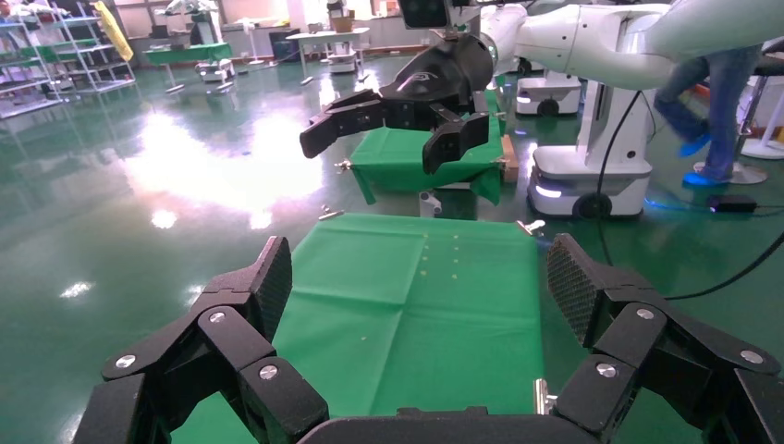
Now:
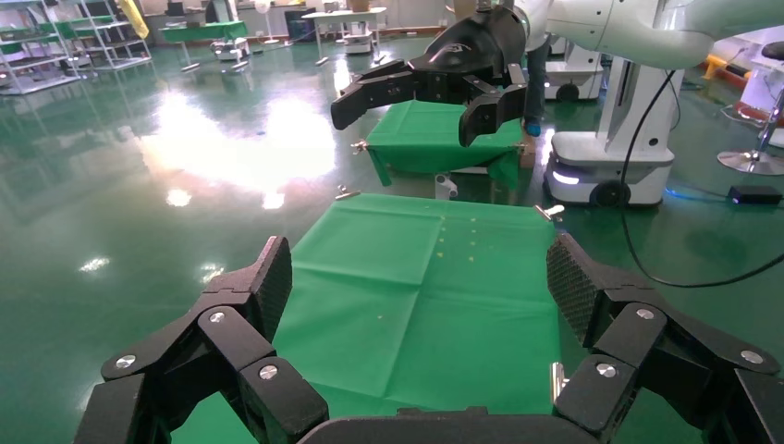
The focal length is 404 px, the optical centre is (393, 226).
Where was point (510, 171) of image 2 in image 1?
[493, 186]
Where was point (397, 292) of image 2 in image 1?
[380, 312]
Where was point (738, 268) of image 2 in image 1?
[717, 276]
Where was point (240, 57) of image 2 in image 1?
[225, 78]
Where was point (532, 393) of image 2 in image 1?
[517, 408]
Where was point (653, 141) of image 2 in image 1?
[630, 154]
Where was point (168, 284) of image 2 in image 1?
[152, 308]
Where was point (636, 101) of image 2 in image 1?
[612, 115]
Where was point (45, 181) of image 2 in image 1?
[25, 206]
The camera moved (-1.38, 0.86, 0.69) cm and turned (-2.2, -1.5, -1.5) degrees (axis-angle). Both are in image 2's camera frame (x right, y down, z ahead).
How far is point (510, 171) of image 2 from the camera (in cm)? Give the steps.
Match in image 1: (493, 186)
Lens distortion: small
With the camera's turn undone = (493, 186) rotated by (2.2, 1.5, 1.5) degrees = (506, 173)
Parallax in x = 506 - 510 = -4 px, too small to triangulate
Estimated depth ≈ 143.4 cm
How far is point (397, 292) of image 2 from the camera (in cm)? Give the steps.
Match in image 1: (380, 312)
Lens distortion: small
With the camera's turn undone = (380, 312) rotated by (2.2, 1.5, 1.5) degrees = (389, 296)
Parallax in x = 389 - 397 = -8 px, too small to triangulate
Estimated depth ≈ 77.1 cm
